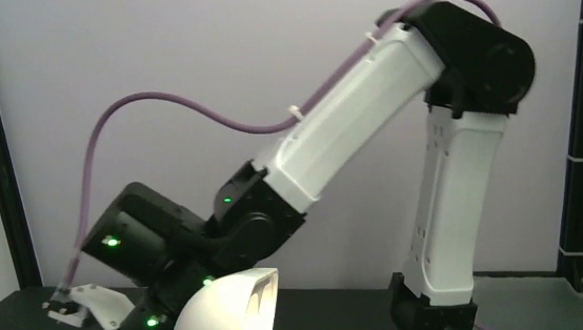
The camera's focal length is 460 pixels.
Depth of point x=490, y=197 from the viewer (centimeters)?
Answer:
75.1cm
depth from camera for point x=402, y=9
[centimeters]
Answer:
39.9cm
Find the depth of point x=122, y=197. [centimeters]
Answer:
36.3cm
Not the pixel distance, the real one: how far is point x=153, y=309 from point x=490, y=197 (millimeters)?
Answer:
586mm
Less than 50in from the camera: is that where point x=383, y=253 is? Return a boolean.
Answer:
True
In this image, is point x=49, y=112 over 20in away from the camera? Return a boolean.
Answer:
True
